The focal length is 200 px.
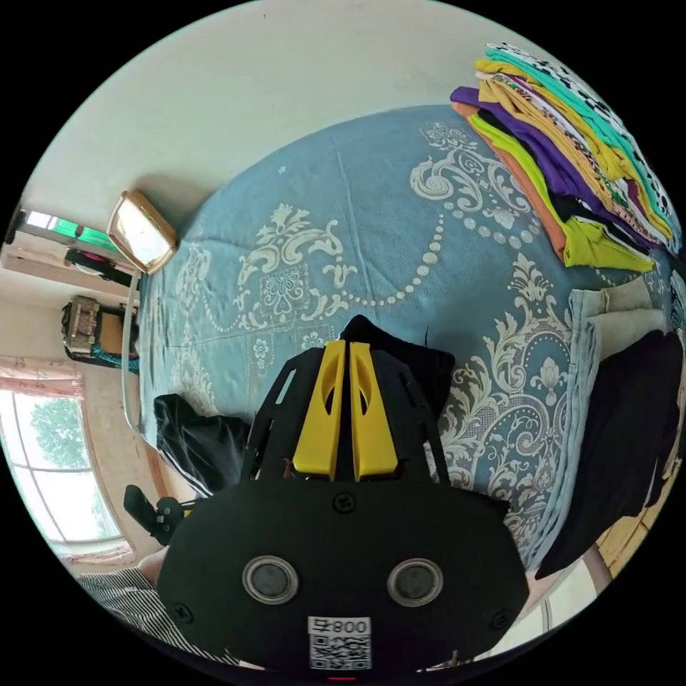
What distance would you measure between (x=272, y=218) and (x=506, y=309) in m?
0.409

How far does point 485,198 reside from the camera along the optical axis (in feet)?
0.621

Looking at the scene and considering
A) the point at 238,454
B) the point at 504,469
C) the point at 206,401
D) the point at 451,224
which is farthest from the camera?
the point at 206,401

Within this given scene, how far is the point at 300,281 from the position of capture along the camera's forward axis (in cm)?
29.3

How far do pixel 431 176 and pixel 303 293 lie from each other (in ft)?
0.879

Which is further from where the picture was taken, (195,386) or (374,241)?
(195,386)

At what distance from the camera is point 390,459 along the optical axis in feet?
0.201

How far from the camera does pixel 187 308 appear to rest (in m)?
0.436

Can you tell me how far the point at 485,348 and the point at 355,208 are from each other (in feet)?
0.866

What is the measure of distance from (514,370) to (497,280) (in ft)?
0.342

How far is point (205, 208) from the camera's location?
0.457m

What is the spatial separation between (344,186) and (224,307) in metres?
0.323

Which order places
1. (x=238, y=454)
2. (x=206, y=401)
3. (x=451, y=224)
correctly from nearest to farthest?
1. (x=451, y=224)
2. (x=238, y=454)
3. (x=206, y=401)

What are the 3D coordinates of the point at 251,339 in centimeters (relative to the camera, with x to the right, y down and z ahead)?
(-16.2, -1.6, 32.5)

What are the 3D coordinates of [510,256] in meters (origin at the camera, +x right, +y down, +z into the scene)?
(0.202, -0.113, 0.180)

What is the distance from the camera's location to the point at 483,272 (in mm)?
193

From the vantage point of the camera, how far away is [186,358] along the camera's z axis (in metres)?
0.422

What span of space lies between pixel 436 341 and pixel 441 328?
16 mm

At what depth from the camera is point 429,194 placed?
0.720 feet

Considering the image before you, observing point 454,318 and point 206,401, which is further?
point 206,401

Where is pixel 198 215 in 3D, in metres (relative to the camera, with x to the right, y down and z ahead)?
(-0.489, -0.445, 0.472)

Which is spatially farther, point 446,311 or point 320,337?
point 320,337

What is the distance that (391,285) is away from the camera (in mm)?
238
